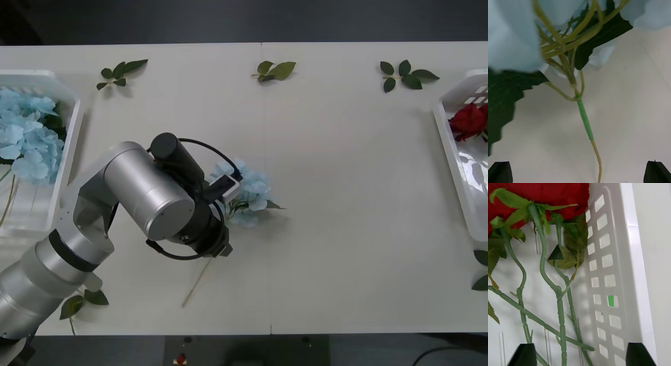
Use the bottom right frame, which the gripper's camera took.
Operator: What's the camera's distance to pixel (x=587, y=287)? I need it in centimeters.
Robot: The depth is 24.3 cm.
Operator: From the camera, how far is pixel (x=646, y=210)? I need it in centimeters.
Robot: The camera is 30.3 cm from pixel (x=646, y=210).
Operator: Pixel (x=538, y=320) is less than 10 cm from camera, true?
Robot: No.
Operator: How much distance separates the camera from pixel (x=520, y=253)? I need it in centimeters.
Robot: About 21.7 cm from the camera.
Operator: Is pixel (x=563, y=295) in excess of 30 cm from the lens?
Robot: No.
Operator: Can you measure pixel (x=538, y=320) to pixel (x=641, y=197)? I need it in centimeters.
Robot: ~30.3 cm
